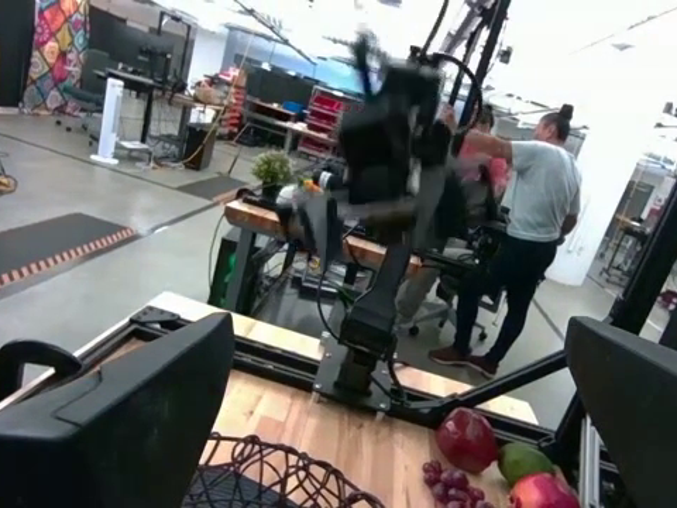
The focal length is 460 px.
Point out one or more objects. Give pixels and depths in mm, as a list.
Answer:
- light shirt (535, 198): 2294 mm

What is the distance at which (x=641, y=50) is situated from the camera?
4311 mm

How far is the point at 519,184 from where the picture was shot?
7.653ft

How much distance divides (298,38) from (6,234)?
12.280 ft

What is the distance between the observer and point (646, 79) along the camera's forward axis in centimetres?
433.4

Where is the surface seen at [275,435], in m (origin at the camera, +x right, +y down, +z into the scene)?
(-0.084, 0.244, 0.617)

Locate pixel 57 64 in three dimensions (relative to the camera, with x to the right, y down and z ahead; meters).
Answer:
(-3.184, -2.153, 5.370)

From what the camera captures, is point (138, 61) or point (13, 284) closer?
point (13, 284)

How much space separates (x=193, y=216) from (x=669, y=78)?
4.736 metres

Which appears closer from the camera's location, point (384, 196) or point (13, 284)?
point (384, 196)

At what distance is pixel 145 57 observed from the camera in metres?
5.256

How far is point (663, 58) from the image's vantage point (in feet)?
13.802

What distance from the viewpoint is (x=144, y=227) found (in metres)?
3.648

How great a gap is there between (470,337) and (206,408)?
2.965 metres

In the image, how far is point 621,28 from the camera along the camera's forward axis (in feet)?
14.346

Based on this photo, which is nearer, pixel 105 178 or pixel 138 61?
pixel 105 178

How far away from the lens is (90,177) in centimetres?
446.6

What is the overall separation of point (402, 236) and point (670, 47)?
207.65 inches
